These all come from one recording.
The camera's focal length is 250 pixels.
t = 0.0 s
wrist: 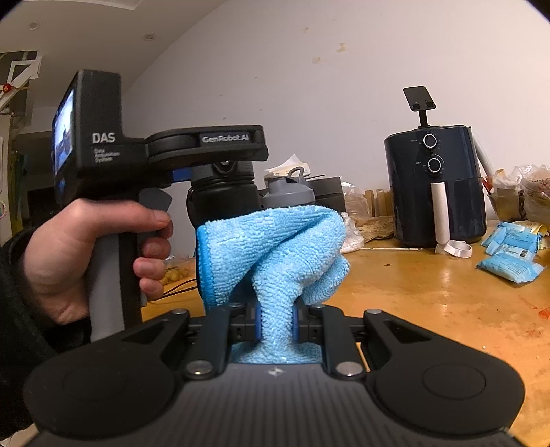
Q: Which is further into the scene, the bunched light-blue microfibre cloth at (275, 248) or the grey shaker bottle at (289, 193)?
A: the grey shaker bottle
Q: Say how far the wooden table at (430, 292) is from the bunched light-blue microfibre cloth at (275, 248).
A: around 0.330 m
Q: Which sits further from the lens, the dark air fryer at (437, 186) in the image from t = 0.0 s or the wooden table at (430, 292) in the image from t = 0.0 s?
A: the dark air fryer
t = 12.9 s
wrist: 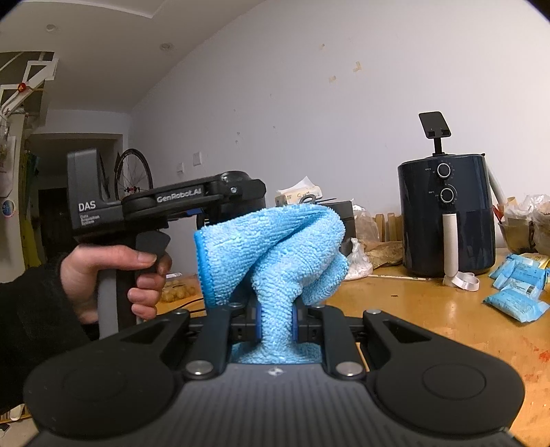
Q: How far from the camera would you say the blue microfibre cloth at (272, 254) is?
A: around 0.112 m
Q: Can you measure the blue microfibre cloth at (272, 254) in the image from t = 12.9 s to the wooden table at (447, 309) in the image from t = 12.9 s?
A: around 0.411 m
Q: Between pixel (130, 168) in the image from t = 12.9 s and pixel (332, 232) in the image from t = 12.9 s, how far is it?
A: around 2.711 m
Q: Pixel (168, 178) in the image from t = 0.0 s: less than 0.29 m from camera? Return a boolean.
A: true
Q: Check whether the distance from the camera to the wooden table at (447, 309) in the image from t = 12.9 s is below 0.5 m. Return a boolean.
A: true
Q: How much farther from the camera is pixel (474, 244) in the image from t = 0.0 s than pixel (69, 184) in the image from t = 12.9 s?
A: 0.314 m
